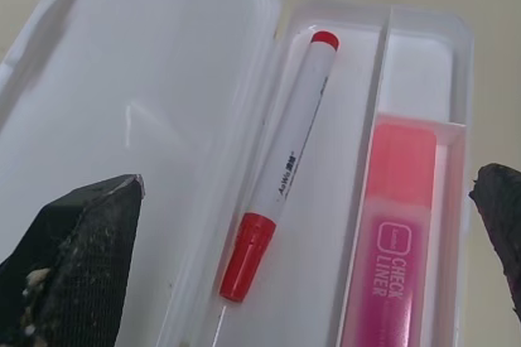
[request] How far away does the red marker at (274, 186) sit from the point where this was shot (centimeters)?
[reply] Roughly 20.5 cm.
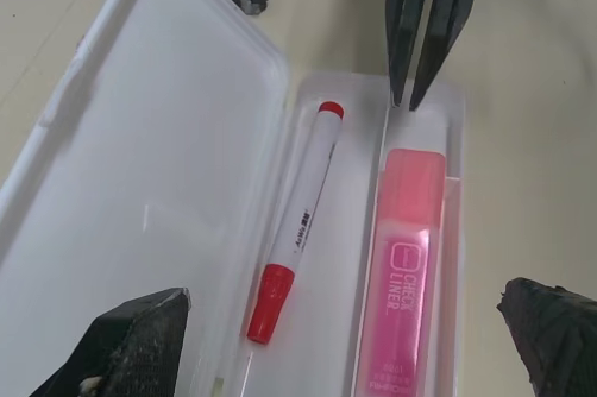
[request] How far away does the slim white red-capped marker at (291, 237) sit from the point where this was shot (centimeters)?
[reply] Roughly 21.5 cm.
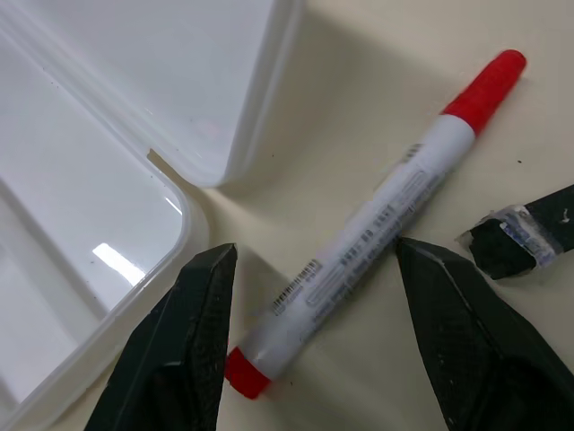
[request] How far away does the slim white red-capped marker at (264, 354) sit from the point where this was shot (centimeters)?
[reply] Roughly 9.5 cm.
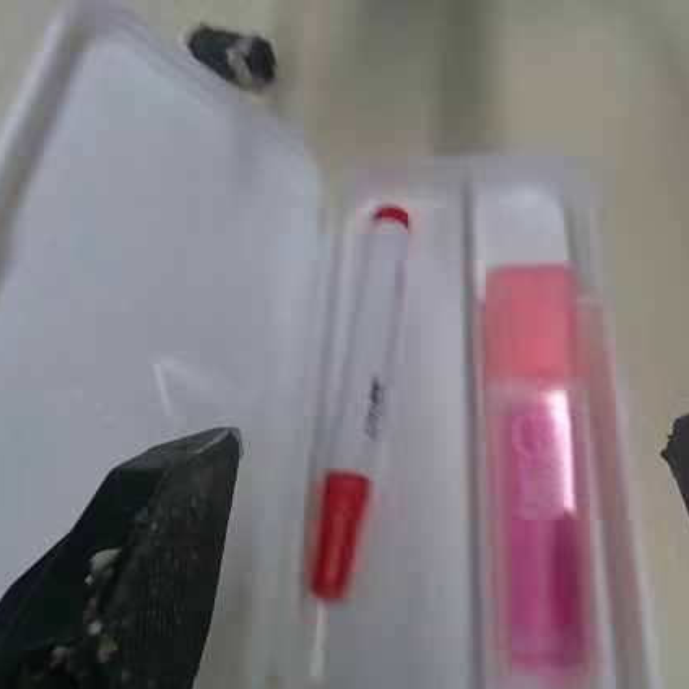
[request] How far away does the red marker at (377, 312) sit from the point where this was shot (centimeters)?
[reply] Roughly 20.7 cm.
